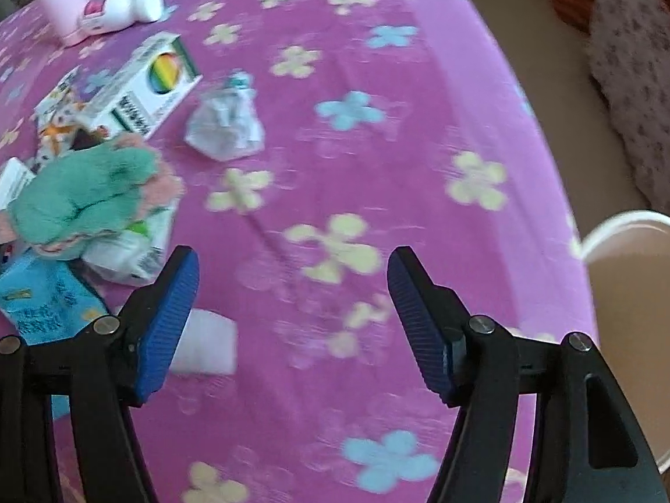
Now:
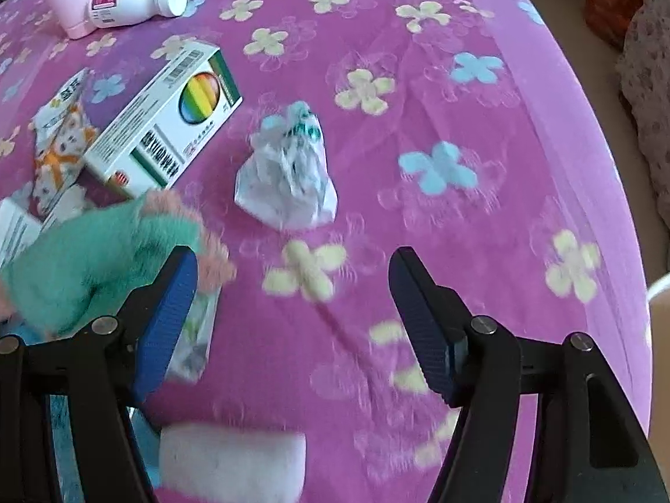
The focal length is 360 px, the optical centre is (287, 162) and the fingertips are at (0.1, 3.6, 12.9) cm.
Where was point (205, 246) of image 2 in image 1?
[160, 170]
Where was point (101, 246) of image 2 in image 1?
[84, 171]
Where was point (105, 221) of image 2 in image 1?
[87, 155]
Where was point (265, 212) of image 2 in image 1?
[208, 148]
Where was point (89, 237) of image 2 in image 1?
[75, 166]
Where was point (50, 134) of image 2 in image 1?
[50, 117]
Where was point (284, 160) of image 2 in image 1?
[222, 107]
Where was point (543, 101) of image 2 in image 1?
[451, 55]
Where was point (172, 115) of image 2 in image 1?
[142, 85]
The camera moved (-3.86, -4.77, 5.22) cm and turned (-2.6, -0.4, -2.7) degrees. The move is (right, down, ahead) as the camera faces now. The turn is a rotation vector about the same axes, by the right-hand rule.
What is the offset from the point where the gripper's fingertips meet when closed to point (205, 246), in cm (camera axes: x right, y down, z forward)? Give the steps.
Same point in image 1: (160, 170)
Lens distortion: small
Corrected for the turn = (160, 170) rotated by (2.6, 0.4, 2.7) degrees = (163, 148)
Shift in y = 148 − 246 = -98 px
Pixels from centre = 148 − 162 = -14 px
Depth = (focal length × move down − pixels from centre × move ahead) ÷ shift = (360 × (-4.77) − (-14) × 5.22) ÷ (-98) = (-1717.2 − (-73.08)) ÷ (-98) = -1644.12 ÷ (-98) = 16.8 cm
Right of the camera ≈ -4.0 cm
Down from the camera ≈ 4.0 cm
From the fingertips = (right, down, depth) − fingertips = (-4.0, 4.0, 16.8) − (0.1, 3.6, 12.9) = (-4.1, 0.4, 3.9) cm
Between the fingers? no
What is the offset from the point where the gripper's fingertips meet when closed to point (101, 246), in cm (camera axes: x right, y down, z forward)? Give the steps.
Same point in image 1: (84, 171)
Lens distortion: too large to triangulate
Estimated depth ≈ 14.4 cm
Right of the camera ≈ -8.4 cm
Down from the camera ≈ 3.8 cm
From the fingertips = (right, down, depth) − fingertips = (-8.4, 3.8, 14.4) − (0.1, 3.6, 12.9) = (-8.5, 0.2, 1.5) cm
Between the fingers? no
